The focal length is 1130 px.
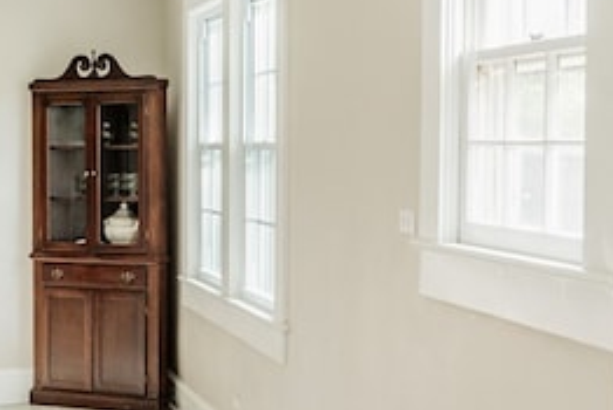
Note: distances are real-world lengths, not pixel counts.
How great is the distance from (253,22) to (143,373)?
208cm

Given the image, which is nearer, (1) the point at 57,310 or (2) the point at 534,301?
(2) the point at 534,301

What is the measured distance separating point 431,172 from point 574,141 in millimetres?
603

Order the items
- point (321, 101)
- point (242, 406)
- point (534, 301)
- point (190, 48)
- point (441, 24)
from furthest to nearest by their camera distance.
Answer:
point (190, 48) → point (242, 406) → point (321, 101) → point (441, 24) → point (534, 301)

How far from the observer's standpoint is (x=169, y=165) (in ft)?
21.1

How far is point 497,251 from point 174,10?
4.04 m

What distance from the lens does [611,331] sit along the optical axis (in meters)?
2.19

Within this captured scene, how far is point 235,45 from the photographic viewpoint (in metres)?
5.16

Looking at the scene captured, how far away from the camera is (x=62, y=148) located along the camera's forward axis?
6.36 m

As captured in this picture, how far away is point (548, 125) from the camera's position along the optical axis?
2563 millimetres

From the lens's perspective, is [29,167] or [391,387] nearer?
[391,387]

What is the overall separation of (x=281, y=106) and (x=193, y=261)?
1.82 m

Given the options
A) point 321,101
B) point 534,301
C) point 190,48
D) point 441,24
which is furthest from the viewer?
point 190,48

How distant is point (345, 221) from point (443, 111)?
0.87 meters

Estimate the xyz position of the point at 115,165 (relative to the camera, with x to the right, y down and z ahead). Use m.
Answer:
(-1.04, -0.22, 6.27)

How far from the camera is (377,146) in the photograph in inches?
135

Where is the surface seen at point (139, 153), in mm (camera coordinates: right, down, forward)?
(-900, -279, 6173)

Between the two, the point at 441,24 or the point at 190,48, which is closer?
the point at 441,24

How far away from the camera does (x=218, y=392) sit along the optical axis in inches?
211

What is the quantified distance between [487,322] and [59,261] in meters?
3.94

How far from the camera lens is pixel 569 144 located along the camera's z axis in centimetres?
248

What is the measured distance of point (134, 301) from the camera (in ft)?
20.2

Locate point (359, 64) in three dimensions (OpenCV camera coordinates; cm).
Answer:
(17, -44, 358)
